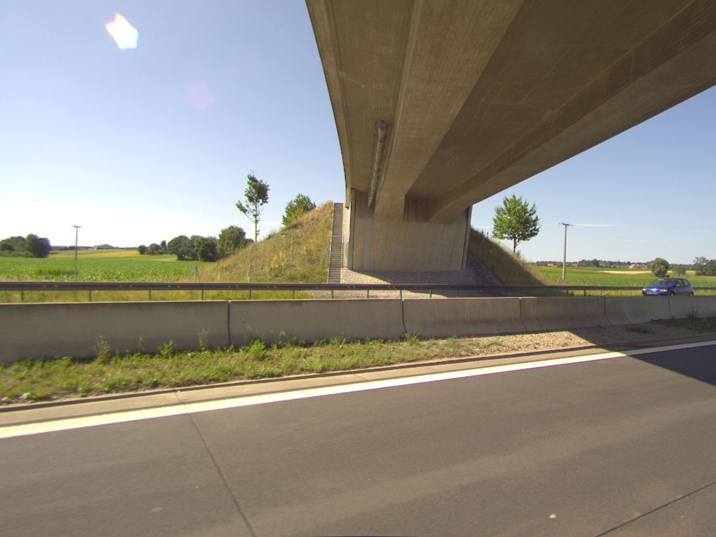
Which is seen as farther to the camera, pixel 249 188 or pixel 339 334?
pixel 249 188

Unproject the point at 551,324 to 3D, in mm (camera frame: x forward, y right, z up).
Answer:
(11103, 4944, -1361)

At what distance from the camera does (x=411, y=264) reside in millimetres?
34183

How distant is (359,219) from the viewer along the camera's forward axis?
30737 millimetres

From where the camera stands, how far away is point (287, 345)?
722 cm

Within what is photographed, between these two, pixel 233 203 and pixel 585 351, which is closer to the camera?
pixel 585 351

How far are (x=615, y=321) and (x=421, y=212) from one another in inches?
851

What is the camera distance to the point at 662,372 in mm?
6857

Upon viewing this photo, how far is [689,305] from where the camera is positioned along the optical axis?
1498 cm

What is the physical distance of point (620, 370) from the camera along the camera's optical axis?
6.86 meters

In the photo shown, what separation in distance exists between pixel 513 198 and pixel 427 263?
13962mm

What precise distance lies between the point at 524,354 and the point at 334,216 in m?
30.2

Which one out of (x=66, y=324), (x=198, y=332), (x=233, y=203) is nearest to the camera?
(x=66, y=324)

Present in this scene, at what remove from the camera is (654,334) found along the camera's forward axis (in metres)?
11.1

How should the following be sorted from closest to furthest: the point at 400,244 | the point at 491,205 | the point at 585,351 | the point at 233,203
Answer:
the point at 585,351 → the point at 400,244 → the point at 233,203 → the point at 491,205

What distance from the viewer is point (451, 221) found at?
3475cm

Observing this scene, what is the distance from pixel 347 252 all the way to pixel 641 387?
25.7 m

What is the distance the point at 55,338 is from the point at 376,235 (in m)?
26.4

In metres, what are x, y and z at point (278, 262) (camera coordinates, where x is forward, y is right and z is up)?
(31.53, -5.66, 0.40)

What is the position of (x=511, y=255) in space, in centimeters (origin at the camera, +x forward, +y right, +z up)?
(4210, 1474, 125)

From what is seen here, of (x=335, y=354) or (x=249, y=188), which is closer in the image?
(x=335, y=354)

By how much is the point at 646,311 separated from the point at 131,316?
1417 cm

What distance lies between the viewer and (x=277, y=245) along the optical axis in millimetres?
33775
